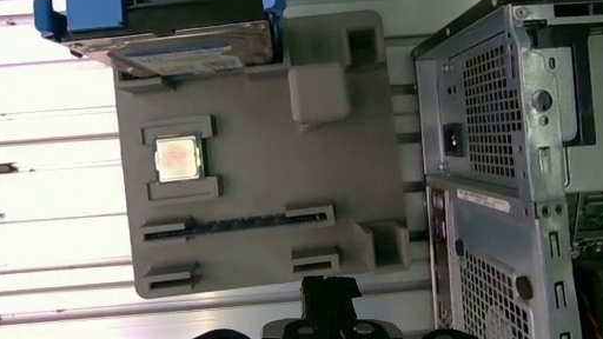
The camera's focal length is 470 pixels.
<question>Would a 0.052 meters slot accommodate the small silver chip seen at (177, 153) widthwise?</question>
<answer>Yes.</answer>
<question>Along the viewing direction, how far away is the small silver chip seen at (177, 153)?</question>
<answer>13.9 inches.</answer>
